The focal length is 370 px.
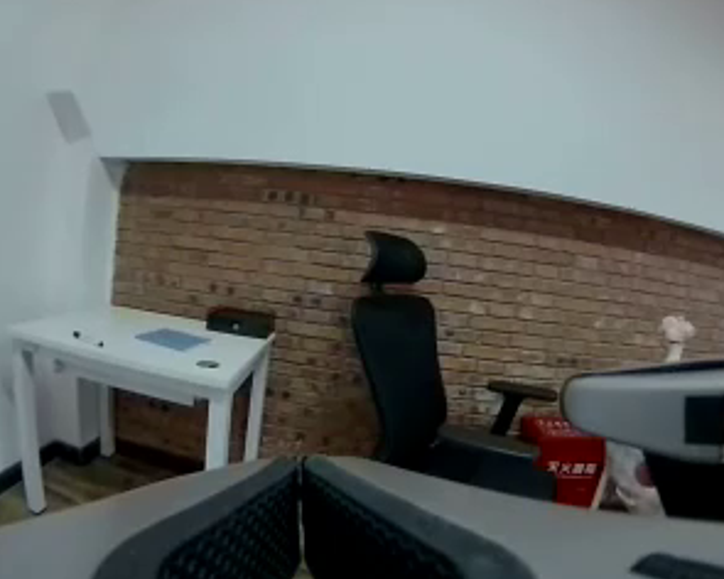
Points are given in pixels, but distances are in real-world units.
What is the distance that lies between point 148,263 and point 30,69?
944 mm

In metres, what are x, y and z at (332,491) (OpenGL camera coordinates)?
(-0.006, -0.054, -0.093)

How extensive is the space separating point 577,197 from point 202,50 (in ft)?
5.152

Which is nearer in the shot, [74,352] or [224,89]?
[74,352]

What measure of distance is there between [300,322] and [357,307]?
476 millimetres

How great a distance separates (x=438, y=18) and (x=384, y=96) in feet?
1.347

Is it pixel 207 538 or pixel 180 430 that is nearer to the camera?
pixel 207 538

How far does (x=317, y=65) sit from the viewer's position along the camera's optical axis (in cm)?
125.6

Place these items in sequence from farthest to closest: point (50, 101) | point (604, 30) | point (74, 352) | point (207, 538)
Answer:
1. point (604, 30)
2. point (50, 101)
3. point (74, 352)
4. point (207, 538)

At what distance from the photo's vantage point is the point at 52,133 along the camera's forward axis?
1105 millimetres

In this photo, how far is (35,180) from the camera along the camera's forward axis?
1.063 meters

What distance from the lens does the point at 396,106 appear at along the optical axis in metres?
1.281

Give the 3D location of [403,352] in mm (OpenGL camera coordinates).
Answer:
(138, -205, -1220)

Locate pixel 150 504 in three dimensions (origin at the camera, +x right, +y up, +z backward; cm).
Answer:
(-4.7, -5.2, -7.1)

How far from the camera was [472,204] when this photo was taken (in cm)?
146.7

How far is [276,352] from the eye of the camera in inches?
58.68

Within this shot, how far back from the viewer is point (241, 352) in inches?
45.34

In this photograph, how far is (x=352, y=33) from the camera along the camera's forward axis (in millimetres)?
1248

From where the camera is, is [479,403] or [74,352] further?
[479,403]

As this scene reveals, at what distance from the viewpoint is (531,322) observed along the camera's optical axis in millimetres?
1505

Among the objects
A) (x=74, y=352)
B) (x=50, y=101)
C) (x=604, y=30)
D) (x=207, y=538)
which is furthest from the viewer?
(x=604, y=30)

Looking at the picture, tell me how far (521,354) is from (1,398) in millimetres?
2091

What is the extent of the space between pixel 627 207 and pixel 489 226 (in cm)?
55.9
